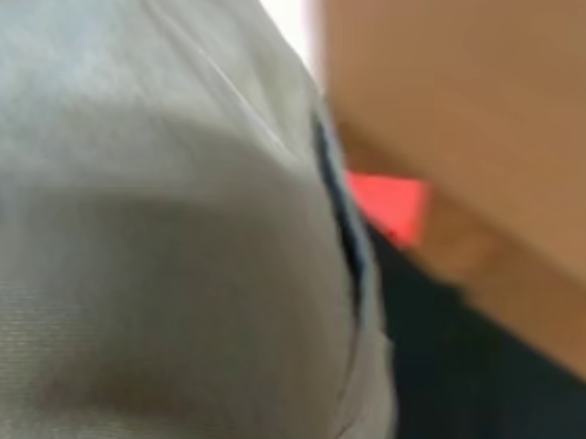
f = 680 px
Question: For my depth test, please say which of the surface at (471, 423) and the surface at (528, 200) is the farther object.
Answer: The surface at (528, 200) is further.

Question: depth from camera for the surface at (528, 173)
I need it in centimeters.
Answer: 65.8 cm.

Question: Range to the surface at (421, 242) in centimeters?
Answer: Around 72.8 cm.

